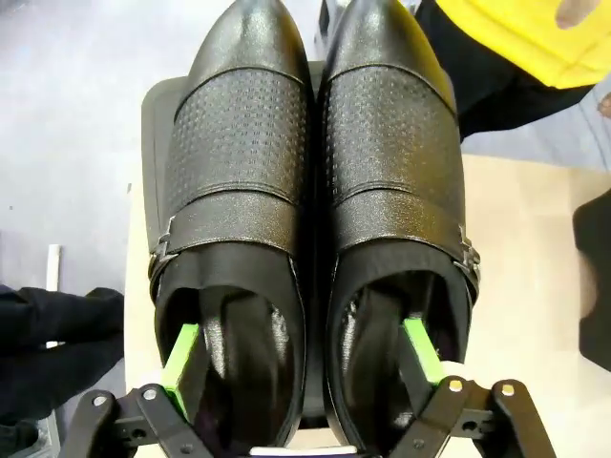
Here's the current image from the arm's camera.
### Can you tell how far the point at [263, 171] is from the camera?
5.7 inches

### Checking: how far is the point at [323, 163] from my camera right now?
6.4 inches

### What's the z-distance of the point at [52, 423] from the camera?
39.1 inches

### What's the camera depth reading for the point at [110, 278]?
43.5 inches

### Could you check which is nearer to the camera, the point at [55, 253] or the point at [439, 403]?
The point at [439, 403]

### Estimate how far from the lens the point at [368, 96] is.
6.0 inches

